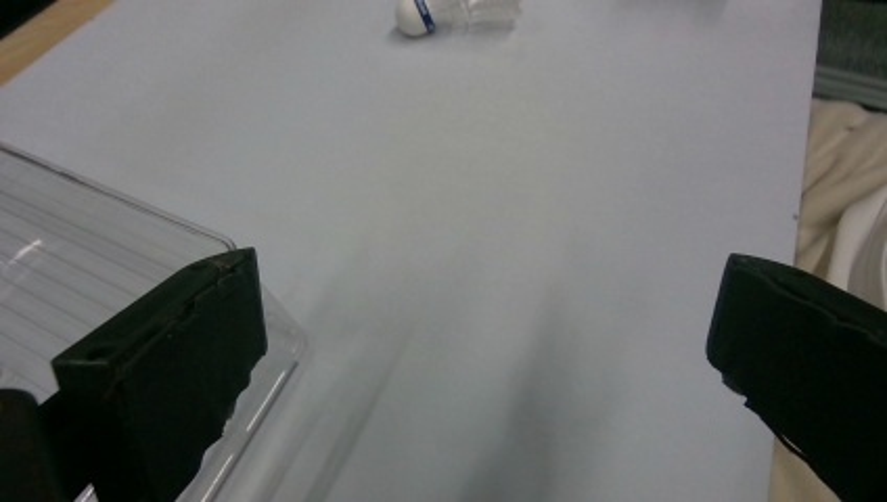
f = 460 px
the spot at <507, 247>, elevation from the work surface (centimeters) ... 0.0
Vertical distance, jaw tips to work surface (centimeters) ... 9.4
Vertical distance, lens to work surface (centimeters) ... 19.6
